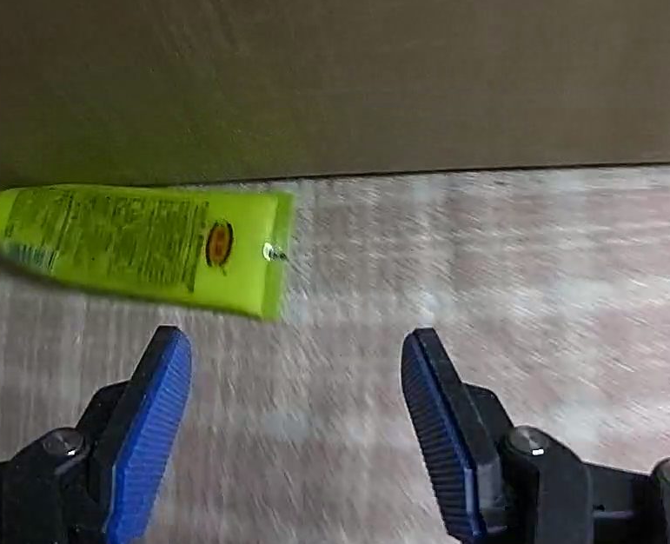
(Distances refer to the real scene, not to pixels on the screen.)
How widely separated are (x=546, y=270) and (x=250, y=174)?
11.0 cm

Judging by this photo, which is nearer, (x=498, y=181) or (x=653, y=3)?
(x=653, y=3)

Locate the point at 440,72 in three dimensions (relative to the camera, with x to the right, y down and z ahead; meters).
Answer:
(0.030, -0.055, 0.140)

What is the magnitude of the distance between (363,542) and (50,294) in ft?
0.516

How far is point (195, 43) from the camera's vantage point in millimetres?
134

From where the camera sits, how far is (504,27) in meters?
0.123

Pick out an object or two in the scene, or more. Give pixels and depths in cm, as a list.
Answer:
- green tube (137, 248): 18.6 cm

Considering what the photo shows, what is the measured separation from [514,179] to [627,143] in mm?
43

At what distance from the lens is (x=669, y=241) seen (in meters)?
0.152

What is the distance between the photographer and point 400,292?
0.171 meters

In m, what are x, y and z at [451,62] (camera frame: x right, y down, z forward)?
(0.033, -0.056, 0.136)

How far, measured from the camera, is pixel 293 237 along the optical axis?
0.183m

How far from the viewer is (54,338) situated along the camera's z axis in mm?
200

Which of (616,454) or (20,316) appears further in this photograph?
(20,316)

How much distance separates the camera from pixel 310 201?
0.184m

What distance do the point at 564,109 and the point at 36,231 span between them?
0.201 metres

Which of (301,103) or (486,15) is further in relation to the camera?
(301,103)

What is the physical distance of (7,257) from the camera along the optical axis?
0.198 m
